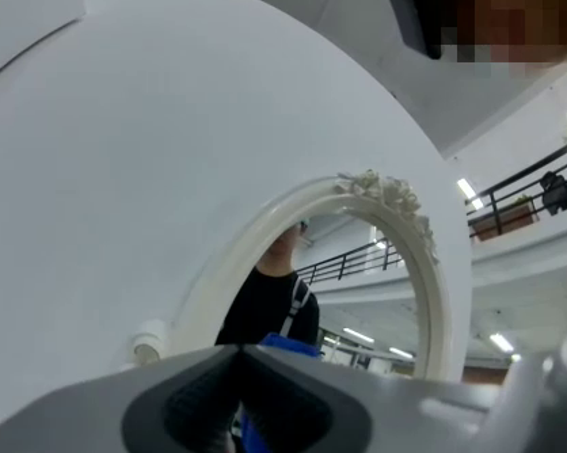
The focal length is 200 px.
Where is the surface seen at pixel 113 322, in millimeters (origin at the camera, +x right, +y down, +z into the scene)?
(-197, 114, 172)

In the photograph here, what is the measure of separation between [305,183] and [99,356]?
14.91 inches

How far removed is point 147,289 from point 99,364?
4.43 inches

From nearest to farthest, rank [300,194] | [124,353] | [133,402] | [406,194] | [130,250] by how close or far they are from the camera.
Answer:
[133,402], [124,353], [130,250], [300,194], [406,194]

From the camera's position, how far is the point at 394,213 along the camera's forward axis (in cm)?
41.2

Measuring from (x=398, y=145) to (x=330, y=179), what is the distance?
16.74 inches

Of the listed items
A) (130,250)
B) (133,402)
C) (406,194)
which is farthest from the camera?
(406,194)

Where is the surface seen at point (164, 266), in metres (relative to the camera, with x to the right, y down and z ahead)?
(-0.148, 0.050, 0.225)

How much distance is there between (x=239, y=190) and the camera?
11.96 inches

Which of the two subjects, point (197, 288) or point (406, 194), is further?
point (406, 194)

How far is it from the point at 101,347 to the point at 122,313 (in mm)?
51

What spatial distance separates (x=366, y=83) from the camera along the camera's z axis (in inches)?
29.58

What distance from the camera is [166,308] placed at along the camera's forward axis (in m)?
0.204

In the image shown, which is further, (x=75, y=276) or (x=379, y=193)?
(x=379, y=193)

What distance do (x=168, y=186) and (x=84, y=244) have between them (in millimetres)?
145

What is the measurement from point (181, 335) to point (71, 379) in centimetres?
15.7

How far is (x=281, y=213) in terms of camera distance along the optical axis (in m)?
0.293

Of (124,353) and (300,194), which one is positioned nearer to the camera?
(124,353)

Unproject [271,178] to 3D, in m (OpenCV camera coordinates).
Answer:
(-0.017, -0.079, 0.335)

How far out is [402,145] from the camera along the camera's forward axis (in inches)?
25.10

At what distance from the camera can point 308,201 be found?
0.323 metres

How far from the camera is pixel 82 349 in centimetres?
14.0

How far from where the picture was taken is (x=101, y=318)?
166 mm
